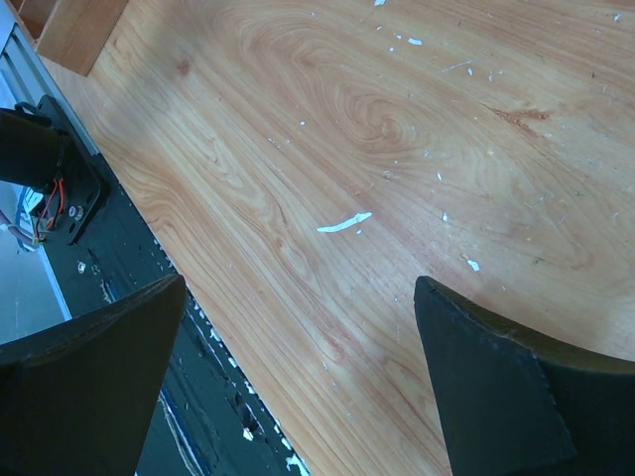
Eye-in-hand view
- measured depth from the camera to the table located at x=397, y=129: 0.207 m
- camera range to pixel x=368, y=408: 0.191 m
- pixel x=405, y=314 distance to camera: 0.189 m
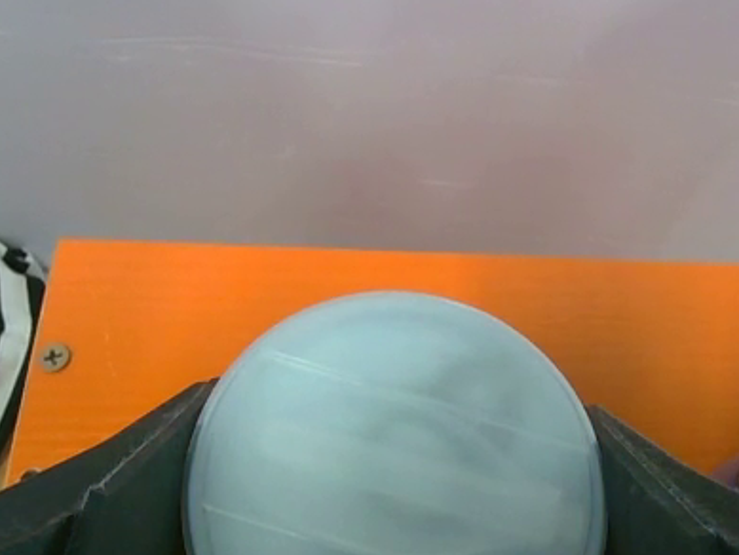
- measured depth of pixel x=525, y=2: 0.374 m
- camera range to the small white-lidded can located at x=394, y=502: 0.112 m
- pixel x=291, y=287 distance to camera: 0.214 m
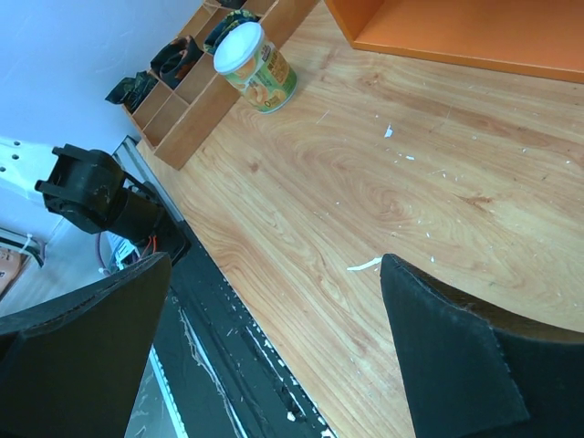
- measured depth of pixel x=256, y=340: 0.333 m
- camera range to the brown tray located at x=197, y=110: 0.522 m
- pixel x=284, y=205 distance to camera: 0.389 m
